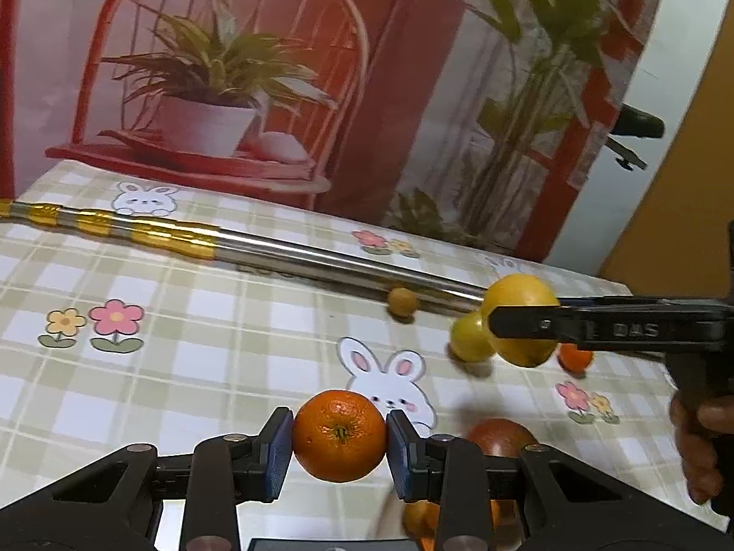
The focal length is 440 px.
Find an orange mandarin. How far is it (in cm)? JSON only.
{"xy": [340, 422], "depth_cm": 13.8}
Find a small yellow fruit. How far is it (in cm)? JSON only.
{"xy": [469, 338], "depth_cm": 35.7}
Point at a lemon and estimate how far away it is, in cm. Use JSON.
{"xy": [521, 288], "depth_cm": 25.8}
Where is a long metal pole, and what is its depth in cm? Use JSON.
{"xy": [287, 256], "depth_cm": 39.8}
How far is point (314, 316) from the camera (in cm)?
37.2
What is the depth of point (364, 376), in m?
0.335
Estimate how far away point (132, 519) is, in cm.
7.2
